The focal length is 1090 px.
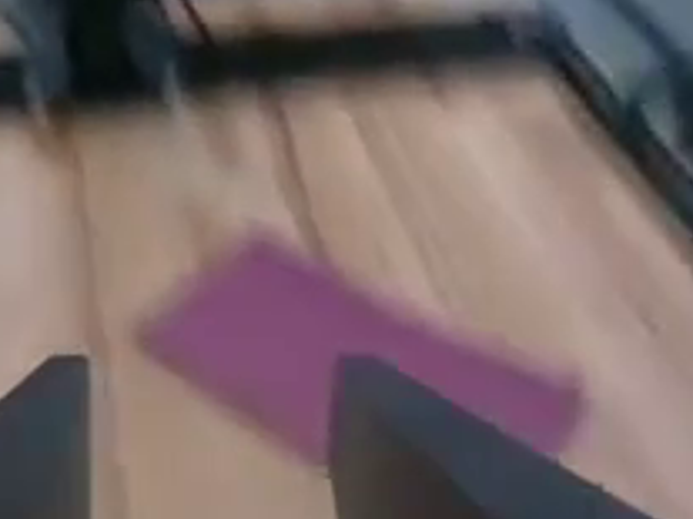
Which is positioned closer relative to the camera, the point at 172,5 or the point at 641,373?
the point at 641,373

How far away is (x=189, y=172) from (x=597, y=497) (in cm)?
69.5

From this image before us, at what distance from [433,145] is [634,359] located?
223 mm

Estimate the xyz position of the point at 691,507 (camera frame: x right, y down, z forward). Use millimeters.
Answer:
(166, 122, 591)

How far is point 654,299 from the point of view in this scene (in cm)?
70.6

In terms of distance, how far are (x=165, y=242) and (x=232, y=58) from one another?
218mm

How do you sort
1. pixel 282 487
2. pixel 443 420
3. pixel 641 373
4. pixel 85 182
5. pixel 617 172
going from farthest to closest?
pixel 617 172, pixel 85 182, pixel 641 373, pixel 282 487, pixel 443 420

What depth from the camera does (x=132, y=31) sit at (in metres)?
0.798

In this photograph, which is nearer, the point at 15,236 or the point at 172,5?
the point at 15,236

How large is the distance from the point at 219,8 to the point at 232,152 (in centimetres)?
19.4

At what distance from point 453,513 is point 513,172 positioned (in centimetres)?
72.5

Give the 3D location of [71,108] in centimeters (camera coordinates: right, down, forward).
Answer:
(-21.1, -11.6, 80.8)

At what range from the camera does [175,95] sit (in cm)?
82.8

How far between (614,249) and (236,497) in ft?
1.032

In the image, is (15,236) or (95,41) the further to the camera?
(95,41)

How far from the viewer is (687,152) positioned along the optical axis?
2.669 ft

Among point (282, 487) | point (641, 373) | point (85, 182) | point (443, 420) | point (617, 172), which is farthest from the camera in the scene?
point (617, 172)

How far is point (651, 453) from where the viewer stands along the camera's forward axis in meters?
0.614

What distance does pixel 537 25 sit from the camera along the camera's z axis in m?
0.927

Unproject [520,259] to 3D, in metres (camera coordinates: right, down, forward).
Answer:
(0.105, -0.001, 0.724)

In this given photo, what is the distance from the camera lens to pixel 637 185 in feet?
2.609

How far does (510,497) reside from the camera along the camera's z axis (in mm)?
79

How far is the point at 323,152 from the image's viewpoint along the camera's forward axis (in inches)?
31.25
